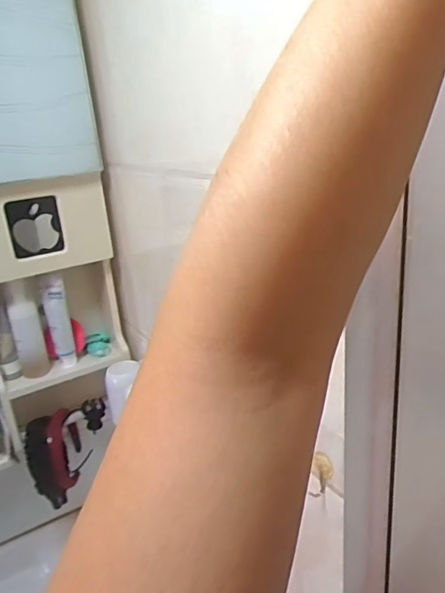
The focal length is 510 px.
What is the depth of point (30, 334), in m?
0.84
